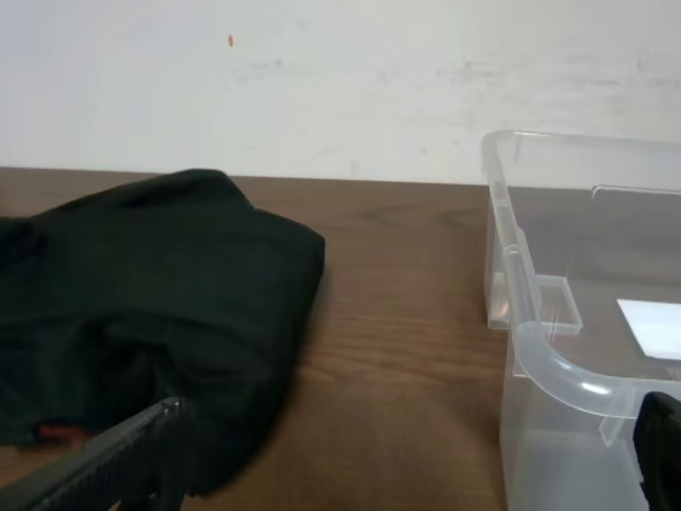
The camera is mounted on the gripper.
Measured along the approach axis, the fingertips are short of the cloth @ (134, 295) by 15.7 cm.
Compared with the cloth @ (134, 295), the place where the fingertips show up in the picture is lower.
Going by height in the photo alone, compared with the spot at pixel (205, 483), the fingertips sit higher.
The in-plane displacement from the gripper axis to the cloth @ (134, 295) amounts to 15.7 cm to the left and 6.5 cm down.
